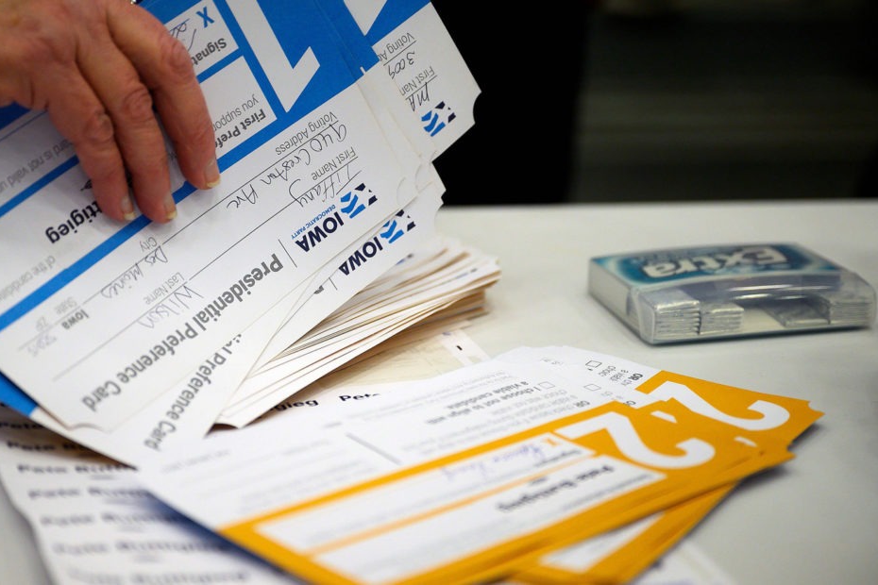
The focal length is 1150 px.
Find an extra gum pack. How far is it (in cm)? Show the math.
Position in the image: (729, 292)
Endpoints: (589, 289), (875, 294)
Apparent size = √((875 - 589)² + (294 - 289)²) = 286 px
True size ≈ 8.7 cm
Depth = focal length × true size / apparent size = 1150 × 8.7 / 286 = 35.0 cm
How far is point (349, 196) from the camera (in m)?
0.33
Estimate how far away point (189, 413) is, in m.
0.29
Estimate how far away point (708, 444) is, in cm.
27.8
